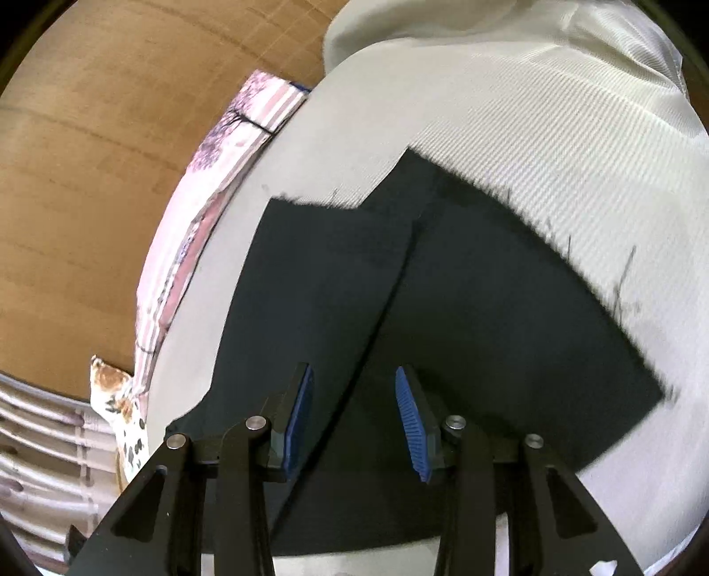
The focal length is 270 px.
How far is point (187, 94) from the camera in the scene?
0.35 metres

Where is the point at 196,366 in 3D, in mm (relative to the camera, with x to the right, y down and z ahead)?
(-216, 95, 331)

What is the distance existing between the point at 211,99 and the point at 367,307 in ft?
1.81

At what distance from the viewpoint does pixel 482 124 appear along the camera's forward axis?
124 millimetres

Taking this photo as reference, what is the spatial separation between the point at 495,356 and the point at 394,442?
6.1 centimetres

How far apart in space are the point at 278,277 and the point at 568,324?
19.0cm

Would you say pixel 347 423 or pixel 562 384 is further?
pixel 347 423

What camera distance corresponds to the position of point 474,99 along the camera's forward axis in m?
0.13

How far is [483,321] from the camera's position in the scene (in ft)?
0.34

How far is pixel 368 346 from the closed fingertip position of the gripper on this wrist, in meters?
0.02

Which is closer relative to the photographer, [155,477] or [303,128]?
[155,477]

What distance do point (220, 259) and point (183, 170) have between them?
0.32 meters

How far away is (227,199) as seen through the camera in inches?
16.13

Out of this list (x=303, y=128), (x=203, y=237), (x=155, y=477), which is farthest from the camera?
(x=203, y=237)

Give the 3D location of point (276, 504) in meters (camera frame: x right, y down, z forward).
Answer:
(-0.052, 0.145, 0.146)

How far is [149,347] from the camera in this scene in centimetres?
53.8

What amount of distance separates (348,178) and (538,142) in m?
0.14

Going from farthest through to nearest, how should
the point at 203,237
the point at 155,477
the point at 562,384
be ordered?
the point at 203,237, the point at 562,384, the point at 155,477

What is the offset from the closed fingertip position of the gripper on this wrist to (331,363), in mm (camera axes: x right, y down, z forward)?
(-12, 0, 22)

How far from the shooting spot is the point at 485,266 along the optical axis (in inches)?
4.29

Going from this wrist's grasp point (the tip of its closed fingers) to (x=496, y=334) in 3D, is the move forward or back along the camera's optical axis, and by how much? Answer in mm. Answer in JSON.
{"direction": "back", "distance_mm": 30}

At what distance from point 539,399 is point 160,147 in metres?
0.68

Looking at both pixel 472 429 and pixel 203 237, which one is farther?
pixel 203 237

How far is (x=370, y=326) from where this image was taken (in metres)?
0.14

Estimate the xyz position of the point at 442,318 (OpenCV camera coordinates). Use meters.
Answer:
(0.041, 0.009, 0.118)

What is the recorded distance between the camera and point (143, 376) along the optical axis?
1.964 feet

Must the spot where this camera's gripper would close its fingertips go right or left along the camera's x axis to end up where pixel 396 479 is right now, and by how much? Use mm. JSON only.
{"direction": "right", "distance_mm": 20}
